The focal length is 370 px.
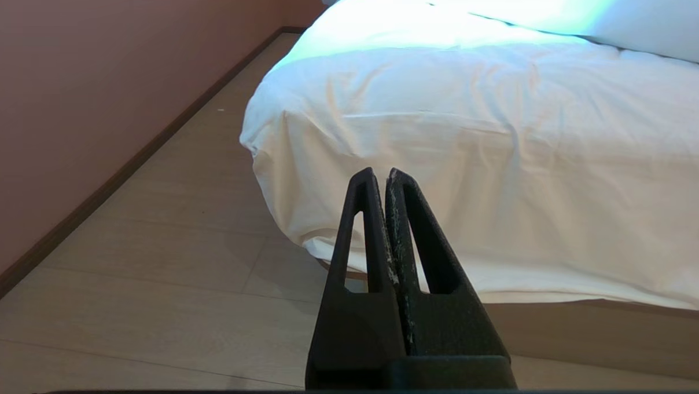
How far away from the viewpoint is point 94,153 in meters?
1.15

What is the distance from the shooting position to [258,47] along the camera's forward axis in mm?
2245

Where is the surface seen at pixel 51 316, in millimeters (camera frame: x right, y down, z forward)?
(-690, 277, 878)

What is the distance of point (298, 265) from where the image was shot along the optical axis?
98.4 centimetres

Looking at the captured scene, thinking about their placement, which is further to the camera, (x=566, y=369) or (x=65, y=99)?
(x=65, y=99)

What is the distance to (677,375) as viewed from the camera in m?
0.73

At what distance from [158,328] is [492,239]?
75.2 centimetres

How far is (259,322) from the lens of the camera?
0.86 m

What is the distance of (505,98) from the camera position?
0.46 meters

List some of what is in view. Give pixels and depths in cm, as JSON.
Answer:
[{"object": "duvet", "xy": [564, 10], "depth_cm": 61.5}]

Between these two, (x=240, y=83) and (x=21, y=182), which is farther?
(x=240, y=83)

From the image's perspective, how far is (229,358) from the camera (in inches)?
31.29

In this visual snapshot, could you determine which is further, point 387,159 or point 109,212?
point 109,212

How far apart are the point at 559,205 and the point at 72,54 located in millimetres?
1244

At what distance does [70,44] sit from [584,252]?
1.30 m

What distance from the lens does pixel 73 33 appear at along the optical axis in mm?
1038

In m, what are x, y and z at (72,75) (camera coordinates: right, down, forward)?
(-0.769, -0.338, 1.046)

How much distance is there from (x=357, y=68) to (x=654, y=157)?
381mm
